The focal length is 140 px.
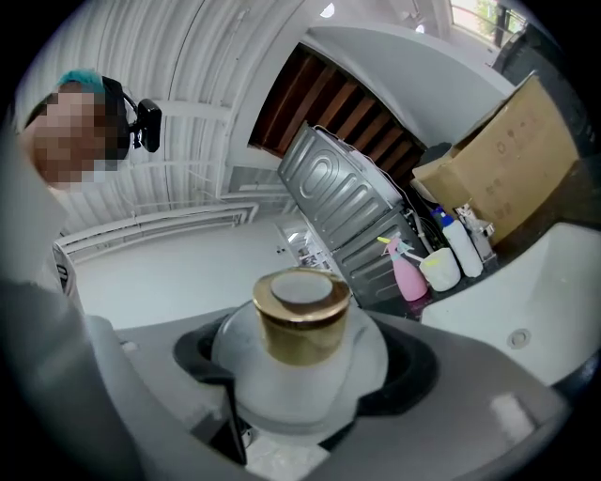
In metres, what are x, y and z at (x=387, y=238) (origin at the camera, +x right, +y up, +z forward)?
(0.452, 0.010, 0.686)

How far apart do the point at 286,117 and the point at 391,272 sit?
1.873 metres

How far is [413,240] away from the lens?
59.3 centimetres

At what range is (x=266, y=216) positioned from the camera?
2888 millimetres

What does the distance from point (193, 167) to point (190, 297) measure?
165.1 centimetres

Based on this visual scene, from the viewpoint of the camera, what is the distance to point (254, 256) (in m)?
2.267

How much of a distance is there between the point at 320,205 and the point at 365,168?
0.370m

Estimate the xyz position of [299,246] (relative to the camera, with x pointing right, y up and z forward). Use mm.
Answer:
(-111, -232, 4896)

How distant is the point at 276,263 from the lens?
7.933 ft

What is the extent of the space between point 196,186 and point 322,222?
1.907 m

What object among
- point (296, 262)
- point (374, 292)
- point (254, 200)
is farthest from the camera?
point (296, 262)

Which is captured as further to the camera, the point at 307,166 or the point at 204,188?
the point at 204,188

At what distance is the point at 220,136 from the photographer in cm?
131.6

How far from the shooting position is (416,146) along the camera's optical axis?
4.898 feet

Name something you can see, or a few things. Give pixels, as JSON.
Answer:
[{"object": "bottle", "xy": [301, 316]}, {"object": "cardboard box", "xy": [507, 151]}]

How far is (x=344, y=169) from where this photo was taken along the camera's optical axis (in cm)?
76.5

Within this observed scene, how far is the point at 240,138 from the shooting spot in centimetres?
128.7

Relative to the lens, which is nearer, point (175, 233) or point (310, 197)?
point (310, 197)
